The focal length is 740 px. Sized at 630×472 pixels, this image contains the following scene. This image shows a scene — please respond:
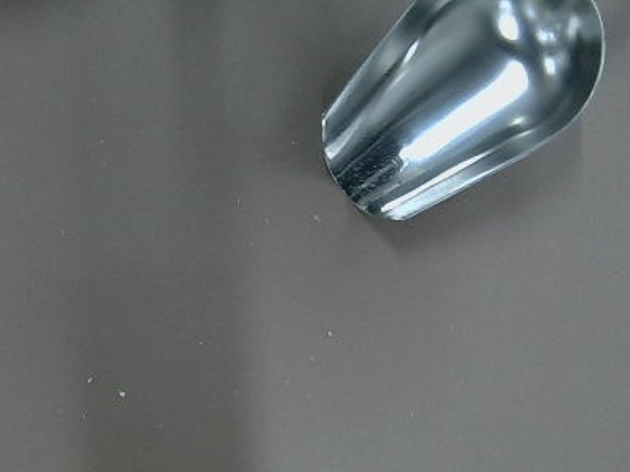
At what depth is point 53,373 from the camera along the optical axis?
0.40 m

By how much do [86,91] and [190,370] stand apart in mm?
164

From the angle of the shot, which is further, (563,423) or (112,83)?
(112,83)

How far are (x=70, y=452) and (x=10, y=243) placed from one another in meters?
0.12

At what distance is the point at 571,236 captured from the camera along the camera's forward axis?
0.39m

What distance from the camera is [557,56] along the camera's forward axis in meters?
0.37

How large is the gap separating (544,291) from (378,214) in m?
0.10

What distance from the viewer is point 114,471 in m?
0.39

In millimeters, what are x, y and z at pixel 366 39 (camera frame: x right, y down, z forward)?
(27, -106, 406)

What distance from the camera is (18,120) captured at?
0.41 metres

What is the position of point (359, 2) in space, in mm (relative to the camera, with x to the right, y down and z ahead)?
(24, -125, 408)

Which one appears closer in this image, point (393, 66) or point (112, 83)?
point (393, 66)

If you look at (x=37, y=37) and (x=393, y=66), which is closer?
(x=393, y=66)

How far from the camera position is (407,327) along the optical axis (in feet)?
1.28

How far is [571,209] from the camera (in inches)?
15.44

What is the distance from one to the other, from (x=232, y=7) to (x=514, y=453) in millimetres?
284

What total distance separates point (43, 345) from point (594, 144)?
1.032ft

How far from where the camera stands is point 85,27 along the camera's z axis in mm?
414

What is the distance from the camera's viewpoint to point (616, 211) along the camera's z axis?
1.283 ft

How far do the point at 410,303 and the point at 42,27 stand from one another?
0.830 ft

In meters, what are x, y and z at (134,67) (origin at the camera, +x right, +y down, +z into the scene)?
(-0.099, -0.092, 0.411)
